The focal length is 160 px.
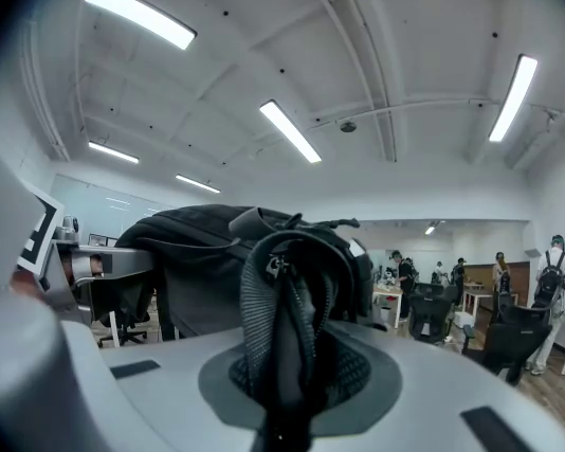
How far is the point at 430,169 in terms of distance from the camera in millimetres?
2287

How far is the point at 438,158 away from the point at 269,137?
360.5cm

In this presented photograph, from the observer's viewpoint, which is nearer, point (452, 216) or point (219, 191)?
point (452, 216)

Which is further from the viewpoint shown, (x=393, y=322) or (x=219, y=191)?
(x=219, y=191)

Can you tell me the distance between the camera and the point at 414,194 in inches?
95.86

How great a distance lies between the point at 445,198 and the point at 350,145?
2.181 metres

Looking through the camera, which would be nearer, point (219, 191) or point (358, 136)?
point (358, 136)

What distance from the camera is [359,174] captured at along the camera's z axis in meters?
3.236

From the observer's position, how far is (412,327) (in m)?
1.486

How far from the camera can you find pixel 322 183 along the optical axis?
149.11 inches

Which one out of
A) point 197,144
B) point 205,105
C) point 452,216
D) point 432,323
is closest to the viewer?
point 432,323

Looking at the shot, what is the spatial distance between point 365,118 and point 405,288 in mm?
3577

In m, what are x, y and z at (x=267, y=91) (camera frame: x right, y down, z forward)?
(-0.313, -2.162, 2.204)

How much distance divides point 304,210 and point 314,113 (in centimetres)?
218.0

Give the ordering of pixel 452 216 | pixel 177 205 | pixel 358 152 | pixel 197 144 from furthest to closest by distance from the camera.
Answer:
pixel 177 205, pixel 197 144, pixel 358 152, pixel 452 216

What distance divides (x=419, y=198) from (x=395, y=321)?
2.753 meters

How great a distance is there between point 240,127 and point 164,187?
10.509 ft

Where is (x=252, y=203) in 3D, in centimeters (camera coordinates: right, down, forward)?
(-100.9, -74.1, 534.4)

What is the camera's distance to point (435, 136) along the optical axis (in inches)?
74.00

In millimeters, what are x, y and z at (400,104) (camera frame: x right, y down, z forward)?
(1549, -1751, 1565)

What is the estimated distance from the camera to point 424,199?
2287 millimetres

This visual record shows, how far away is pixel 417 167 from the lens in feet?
8.076

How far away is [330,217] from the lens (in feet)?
11.388
